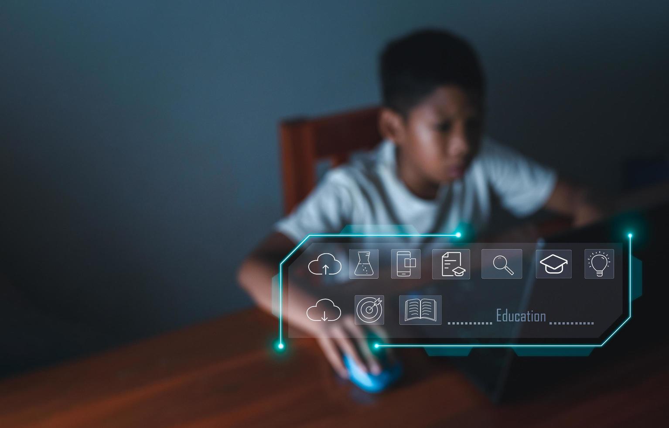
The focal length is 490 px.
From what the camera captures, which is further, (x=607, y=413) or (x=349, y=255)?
(x=349, y=255)

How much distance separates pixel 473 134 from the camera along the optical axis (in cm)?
75

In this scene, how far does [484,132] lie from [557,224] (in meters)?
0.48

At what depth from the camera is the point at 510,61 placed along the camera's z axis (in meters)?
1.16

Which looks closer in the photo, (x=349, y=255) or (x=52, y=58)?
(x=349, y=255)

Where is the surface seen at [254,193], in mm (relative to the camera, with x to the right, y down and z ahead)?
(-164, -43, 1006)

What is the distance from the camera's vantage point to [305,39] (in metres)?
0.93

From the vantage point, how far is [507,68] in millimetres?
1160

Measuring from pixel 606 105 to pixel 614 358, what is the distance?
3.57 ft

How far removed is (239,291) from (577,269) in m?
0.84

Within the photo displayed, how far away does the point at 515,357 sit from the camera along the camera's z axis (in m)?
0.39

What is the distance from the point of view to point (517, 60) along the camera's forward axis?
116 cm

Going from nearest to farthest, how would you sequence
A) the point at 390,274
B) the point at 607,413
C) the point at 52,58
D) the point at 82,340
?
1. the point at 607,413
2. the point at 390,274
3. the point at 52,58
4. the point at 82,340

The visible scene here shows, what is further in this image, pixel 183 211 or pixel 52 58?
pixel 183 211

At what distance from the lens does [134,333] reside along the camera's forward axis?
970mm

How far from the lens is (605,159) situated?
56.4 inches

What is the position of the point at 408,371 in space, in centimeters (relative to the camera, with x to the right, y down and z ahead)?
(7, 16, 49)

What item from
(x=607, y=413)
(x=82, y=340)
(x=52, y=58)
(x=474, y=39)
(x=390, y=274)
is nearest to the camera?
(x=607, y=413)

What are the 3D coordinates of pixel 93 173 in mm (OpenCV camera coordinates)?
(-410, -68, 827)

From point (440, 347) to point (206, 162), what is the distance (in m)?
0.61

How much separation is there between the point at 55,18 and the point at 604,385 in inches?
33.6

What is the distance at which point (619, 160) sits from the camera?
1.46 meters

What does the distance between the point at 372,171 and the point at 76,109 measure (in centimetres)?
49
